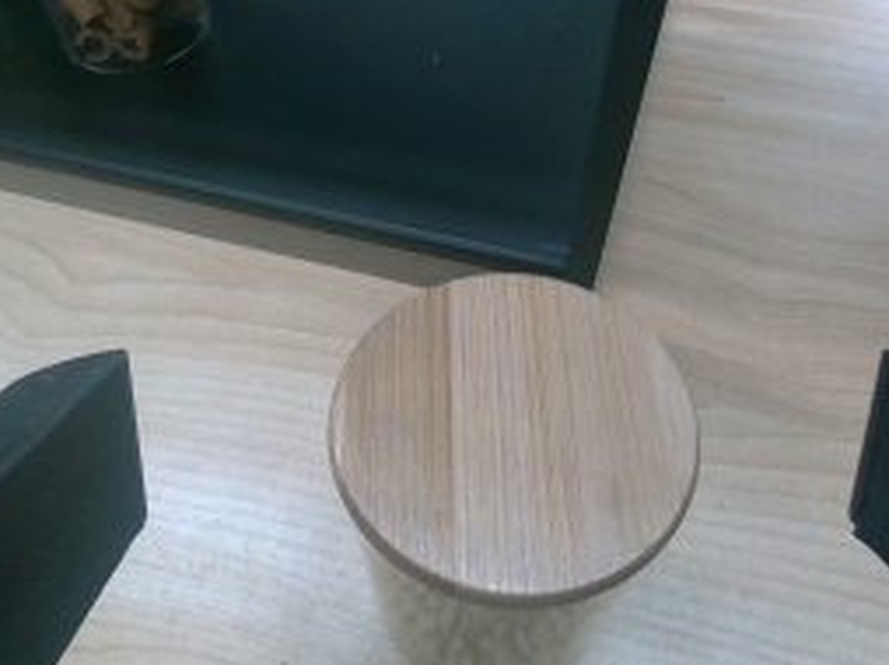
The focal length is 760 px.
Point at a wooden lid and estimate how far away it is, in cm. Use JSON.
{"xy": [516, 439], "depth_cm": 13.6}
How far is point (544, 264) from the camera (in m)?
0.248
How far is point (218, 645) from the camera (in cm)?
19.9
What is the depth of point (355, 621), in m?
0.202
